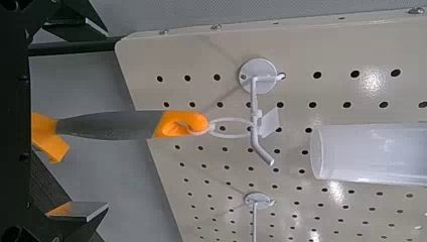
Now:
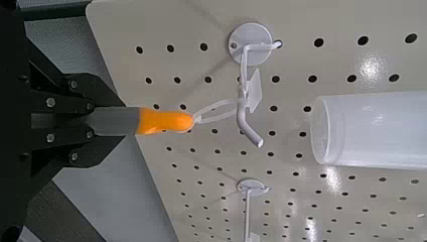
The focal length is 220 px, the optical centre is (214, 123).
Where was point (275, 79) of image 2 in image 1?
[279, 104]
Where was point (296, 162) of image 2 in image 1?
[299, 177]
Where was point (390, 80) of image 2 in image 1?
[380, 106]
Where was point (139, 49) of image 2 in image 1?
[159, 78]
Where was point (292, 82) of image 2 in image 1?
[295, 107]
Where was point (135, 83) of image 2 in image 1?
[154, 106]
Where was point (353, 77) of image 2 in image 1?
[348, 103]
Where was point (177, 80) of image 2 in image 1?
[192, 104]
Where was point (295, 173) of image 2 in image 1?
[298, 188]
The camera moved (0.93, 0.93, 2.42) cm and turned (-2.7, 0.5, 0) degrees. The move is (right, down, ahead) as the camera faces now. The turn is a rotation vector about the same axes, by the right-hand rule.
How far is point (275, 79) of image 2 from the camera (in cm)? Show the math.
Same point in image 1: (279, 104)
Lens distortion: small
Corrected for the turn = (279, 104) rotated by (2.7, -0.5, 0) degrees = (277, 94)
Disparity in y = 94 − 79 = 15 px
Pixels from centre = 94 − 123 = -29 px
Depth = (focal length × move down − pixels from centre × move ahead) / disparity = (220 × 0.93 − (-29) × 2.42) / 15 = (204.6 − (-70.18)) / 15 = 274.78 / 15 = 18.3 cm
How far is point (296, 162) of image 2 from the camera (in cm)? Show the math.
Same point in image 1: (299, 177)
Lens distortion: small
Corrected for the turn = (299, 177) rotated by (2.7, -0.5, 0) degrees = (296, 166)
Disparity in y = 166 − 162 = 4 px, too small to triangulate
Depth by eye ≈ 23.4 cm
